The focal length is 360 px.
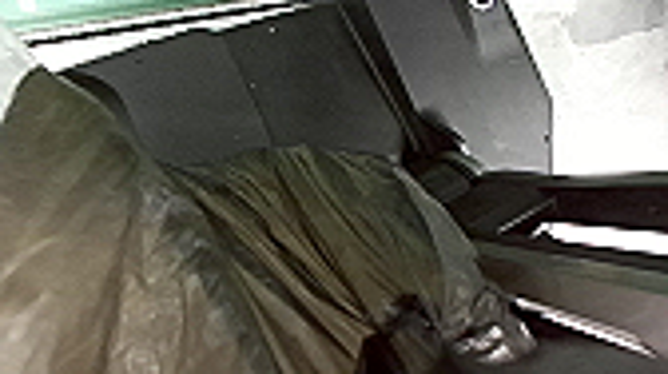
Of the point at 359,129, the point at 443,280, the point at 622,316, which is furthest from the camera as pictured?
the point at 359,129

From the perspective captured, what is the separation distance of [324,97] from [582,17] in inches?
39.07

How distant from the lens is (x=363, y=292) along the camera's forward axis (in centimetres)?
13.2

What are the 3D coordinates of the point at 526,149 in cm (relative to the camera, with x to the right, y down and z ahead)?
(30.1, -5.9, 56.5)

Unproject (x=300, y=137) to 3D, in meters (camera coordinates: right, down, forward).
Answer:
(-0.042, -0.062, 0.450)

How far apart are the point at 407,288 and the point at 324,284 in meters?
0.031

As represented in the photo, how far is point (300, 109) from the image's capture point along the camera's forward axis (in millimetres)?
458

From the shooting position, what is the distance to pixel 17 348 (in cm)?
12.7

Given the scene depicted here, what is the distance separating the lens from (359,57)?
1.589 feet

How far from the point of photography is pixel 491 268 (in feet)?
0.699

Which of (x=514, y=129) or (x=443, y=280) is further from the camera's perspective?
(x=514, y=129)

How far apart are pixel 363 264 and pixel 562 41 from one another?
1.171 m

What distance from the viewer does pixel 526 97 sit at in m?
0.570

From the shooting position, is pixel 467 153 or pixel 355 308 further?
pixel 467 153

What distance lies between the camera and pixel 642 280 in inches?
6.46

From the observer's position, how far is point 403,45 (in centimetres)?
50.3

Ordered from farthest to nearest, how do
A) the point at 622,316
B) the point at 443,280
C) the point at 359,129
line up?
the point at 359,129, the point at 622,316, the point at 443,280

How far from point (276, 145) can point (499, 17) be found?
1.332ft

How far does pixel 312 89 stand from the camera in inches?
18.35

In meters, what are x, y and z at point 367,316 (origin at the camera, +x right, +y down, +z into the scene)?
(0.012, 0.046, 0.129)

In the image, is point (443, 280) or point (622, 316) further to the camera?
point (622, 316)

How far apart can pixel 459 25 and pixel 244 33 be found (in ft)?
1.033

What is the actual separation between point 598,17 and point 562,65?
20.0 centimetres
